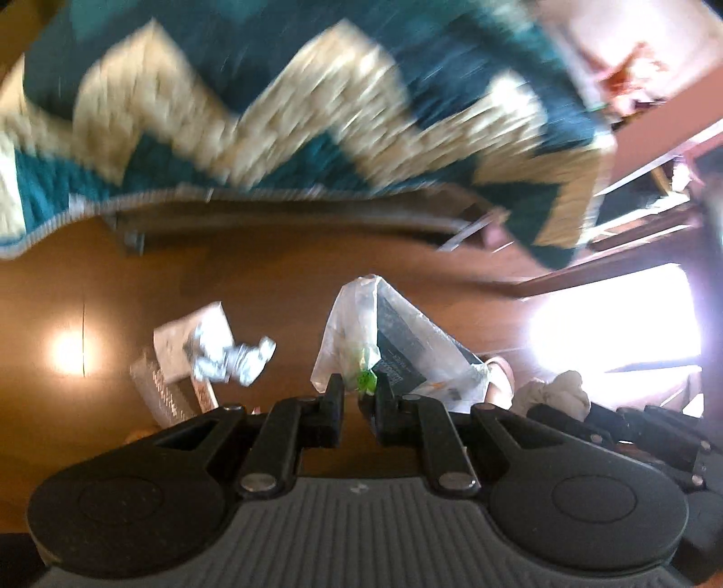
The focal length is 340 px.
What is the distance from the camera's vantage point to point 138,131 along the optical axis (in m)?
0.194

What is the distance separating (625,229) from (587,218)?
1.733 feet

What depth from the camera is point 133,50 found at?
0.480 feet

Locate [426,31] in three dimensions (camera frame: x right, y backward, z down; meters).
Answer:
(0.058, -0.212, -0.224)

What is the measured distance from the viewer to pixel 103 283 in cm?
45.5

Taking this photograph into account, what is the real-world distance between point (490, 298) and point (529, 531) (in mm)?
619

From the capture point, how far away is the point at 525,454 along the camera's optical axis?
0.204ft

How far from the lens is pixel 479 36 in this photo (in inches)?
9.10

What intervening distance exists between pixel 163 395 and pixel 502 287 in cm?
64.1

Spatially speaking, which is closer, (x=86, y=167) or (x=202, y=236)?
(x=86, y=167)

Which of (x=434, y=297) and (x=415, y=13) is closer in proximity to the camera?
(x=415, y=13)

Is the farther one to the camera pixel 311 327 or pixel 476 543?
pixel 311 327

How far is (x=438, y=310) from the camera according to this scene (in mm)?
587

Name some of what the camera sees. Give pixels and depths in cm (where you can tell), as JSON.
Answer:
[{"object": "white paper sheet", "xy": [186, 330], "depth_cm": 47.6}, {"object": "clear plastic trash bag", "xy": [401, 344]}, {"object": "wooden floor", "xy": [135, 281], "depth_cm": 47.2}]

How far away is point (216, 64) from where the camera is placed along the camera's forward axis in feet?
0.540

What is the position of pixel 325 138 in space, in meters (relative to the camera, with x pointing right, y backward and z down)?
(-0.026, -0.249, -0.130)

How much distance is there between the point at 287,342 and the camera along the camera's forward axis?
0.517m

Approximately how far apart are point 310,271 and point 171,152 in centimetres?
33.7
